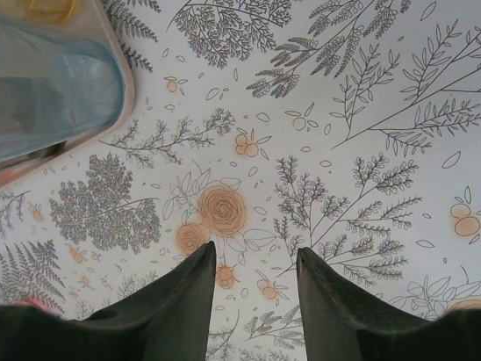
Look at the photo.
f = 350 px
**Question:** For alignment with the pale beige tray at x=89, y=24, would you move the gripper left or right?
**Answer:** Left

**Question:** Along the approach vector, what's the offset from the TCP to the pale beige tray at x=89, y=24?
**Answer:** 0.169 metres

